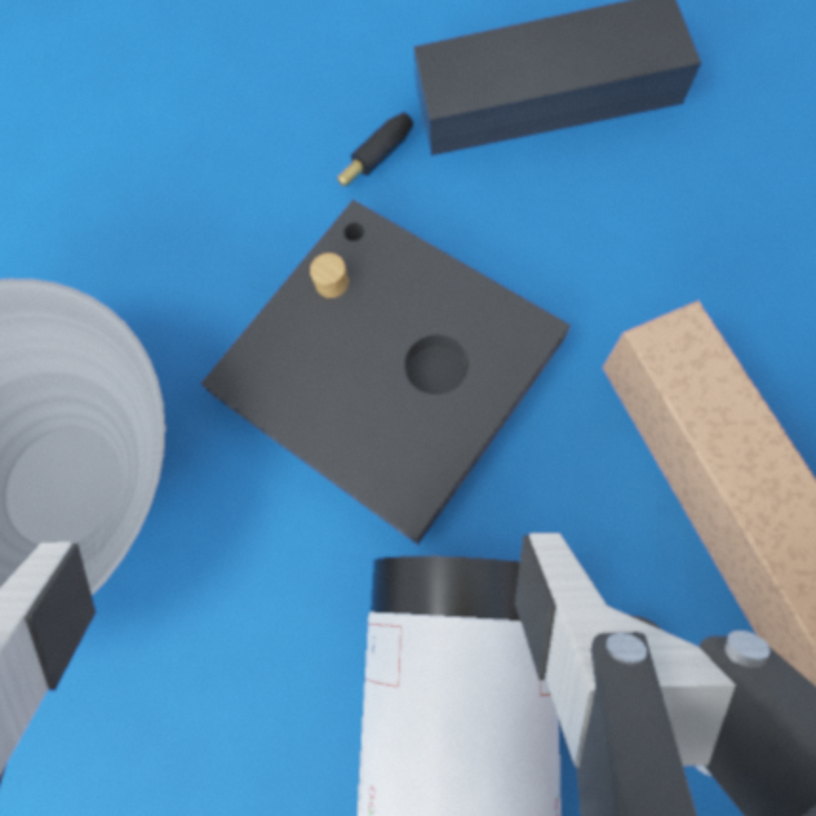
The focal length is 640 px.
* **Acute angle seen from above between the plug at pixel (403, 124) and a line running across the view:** 47°
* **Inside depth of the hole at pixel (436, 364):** 10 mm
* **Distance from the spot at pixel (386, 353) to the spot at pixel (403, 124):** 101 mm
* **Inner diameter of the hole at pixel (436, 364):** 22 mm
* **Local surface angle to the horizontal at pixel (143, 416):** 53°
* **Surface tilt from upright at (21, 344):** 38°
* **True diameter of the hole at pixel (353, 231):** 8 mm
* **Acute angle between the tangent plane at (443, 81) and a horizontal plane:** 0°
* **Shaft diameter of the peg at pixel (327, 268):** 12 mm
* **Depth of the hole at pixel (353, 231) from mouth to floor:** 11 mm
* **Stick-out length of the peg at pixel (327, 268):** 10 mm
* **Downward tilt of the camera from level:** 71°
